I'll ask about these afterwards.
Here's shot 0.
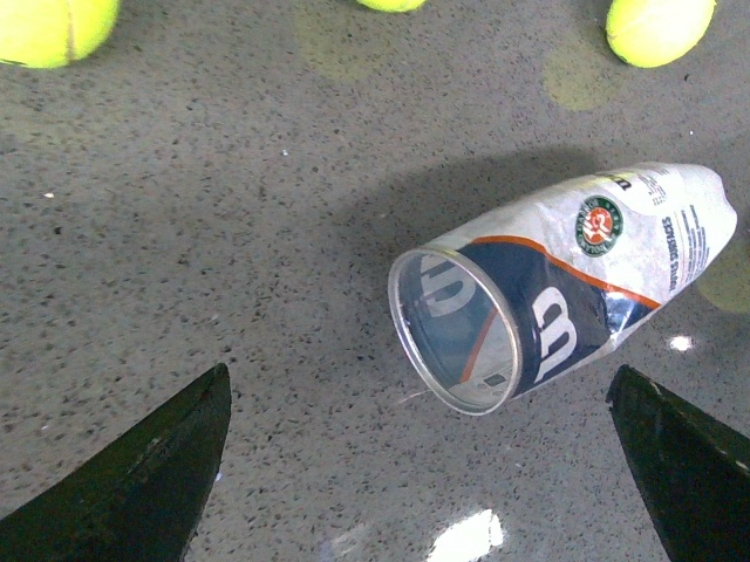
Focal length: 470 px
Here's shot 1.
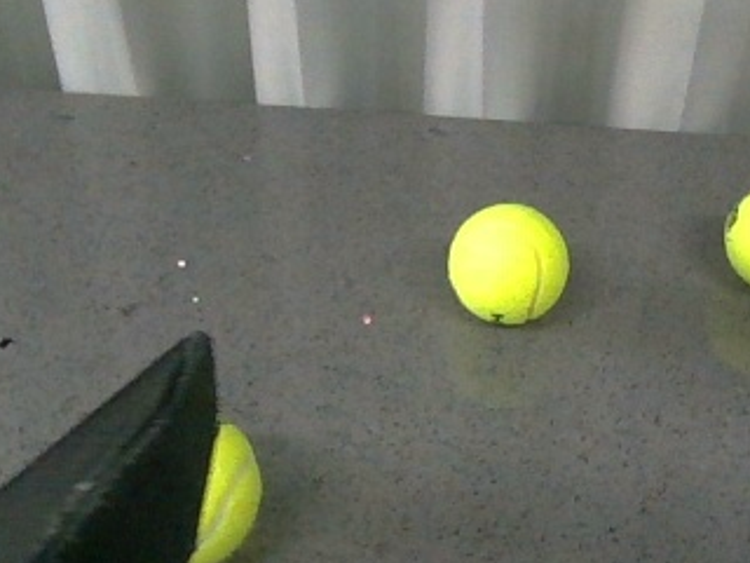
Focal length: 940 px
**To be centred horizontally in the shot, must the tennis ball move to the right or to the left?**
Left

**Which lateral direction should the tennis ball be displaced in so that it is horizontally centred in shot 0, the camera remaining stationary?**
Left

